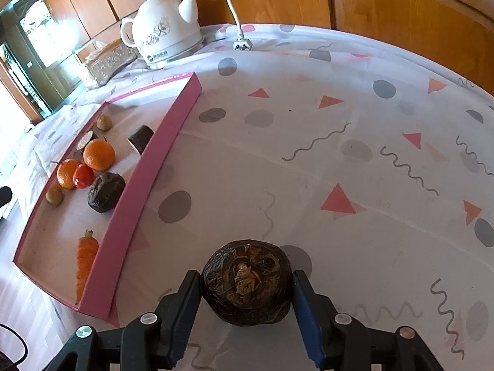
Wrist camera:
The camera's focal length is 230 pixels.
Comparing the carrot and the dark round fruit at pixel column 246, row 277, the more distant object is the carrot.
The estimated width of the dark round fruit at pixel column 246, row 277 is 4.6 centimetres.
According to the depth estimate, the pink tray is 19.3 centimetres from the camera.
